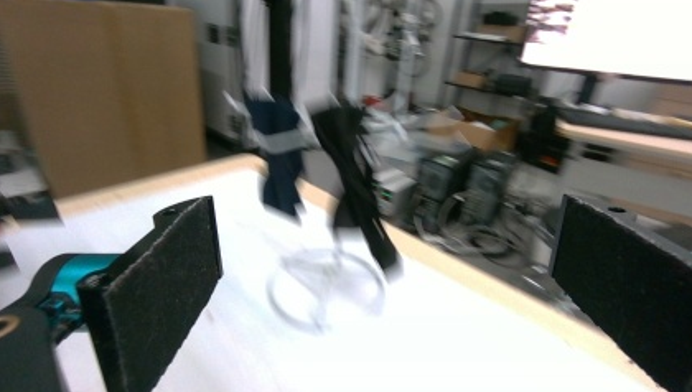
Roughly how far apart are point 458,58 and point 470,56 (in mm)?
99

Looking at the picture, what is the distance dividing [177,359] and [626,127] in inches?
58.66

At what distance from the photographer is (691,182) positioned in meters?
1.434

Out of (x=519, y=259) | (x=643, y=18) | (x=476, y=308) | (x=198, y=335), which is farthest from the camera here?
(x=519, y=259)

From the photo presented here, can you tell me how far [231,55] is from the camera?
6.942 feet

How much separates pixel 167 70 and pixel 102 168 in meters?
0.596

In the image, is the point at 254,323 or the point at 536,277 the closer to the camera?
the point at 254,323

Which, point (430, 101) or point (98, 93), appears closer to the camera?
point (98, 93)

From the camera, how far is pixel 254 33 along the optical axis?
1.485 m

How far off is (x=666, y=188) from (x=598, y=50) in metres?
0.658

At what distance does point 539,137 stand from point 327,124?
2.714 metres

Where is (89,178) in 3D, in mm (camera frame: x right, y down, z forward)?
(-1270, -86, 1762)

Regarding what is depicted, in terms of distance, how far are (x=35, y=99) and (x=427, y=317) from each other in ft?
6.191

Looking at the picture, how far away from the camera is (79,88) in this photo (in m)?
1.602

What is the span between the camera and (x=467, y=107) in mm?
3219

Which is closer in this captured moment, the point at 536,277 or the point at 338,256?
the point at 338,256

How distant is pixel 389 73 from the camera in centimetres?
328.9

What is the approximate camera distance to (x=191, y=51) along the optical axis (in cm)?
188.2

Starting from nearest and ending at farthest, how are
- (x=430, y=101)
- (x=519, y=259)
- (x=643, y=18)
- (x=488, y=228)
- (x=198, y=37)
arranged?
1. (x=643, y=18)
2. (x=519, y=259)
3. (x=488, y=228)
4. (x=198, y=37)
5. (x=430, y=101)

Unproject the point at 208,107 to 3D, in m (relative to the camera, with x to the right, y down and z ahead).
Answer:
(-0.942, -0.605, 2.444)

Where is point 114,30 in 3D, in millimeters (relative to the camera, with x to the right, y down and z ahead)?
(-1052, -753, 1611)

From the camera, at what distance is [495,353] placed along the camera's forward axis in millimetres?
361

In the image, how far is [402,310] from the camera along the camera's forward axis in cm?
40.5
